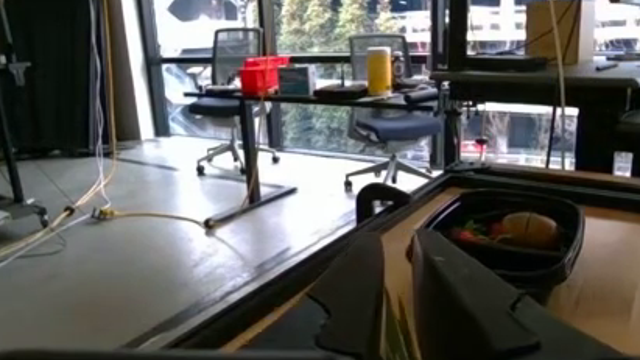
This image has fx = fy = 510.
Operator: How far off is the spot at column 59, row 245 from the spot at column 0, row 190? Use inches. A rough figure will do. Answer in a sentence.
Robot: The distance of the spot at column 0, row 190 from the spot at column 59, row 245 is about 42 inches.
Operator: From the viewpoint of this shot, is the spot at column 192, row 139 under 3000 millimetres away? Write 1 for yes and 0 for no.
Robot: 0
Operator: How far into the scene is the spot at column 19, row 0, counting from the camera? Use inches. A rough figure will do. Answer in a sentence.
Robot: Along the camera's viewing axis, the spot at column 19, row 0 is 158 inches out.
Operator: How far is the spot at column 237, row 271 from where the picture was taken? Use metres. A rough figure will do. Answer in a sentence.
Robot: The spot at column 237, row 271 sits 2.28 metres from the camera.
